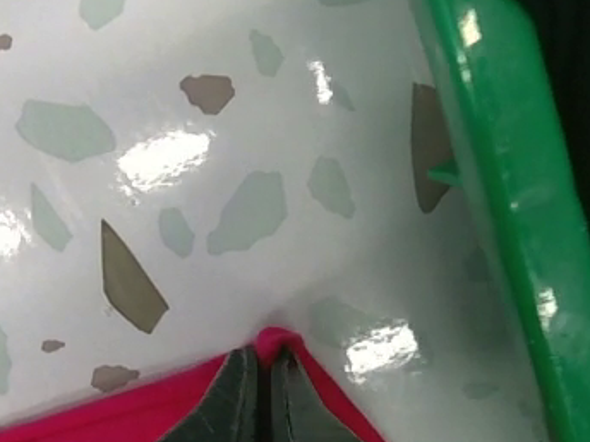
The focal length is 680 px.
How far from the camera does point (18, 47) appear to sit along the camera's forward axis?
0.467ft

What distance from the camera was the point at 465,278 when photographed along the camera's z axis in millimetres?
157

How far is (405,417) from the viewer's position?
0.161m

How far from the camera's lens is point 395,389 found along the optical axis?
0.160 meters

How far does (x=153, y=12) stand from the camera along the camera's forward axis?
14.4 cm

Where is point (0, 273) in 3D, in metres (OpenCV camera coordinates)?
(-0.066, 0.012, 0.149)

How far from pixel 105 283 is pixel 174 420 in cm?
3.6

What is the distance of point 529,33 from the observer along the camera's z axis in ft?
0.283

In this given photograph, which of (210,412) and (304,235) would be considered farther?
(304,235)

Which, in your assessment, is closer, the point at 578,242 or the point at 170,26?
the point at 578,242

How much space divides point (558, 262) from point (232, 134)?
0.258 ft

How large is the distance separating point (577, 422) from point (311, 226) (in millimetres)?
73

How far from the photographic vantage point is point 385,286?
15.6 centimetres

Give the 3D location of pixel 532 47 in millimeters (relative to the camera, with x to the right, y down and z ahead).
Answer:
(29, -21, 87)

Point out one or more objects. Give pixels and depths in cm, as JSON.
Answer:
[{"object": "green bin", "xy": [505, 208], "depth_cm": 9.1}]

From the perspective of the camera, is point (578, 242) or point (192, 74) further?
point (192, 74)

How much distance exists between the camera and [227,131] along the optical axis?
148mm
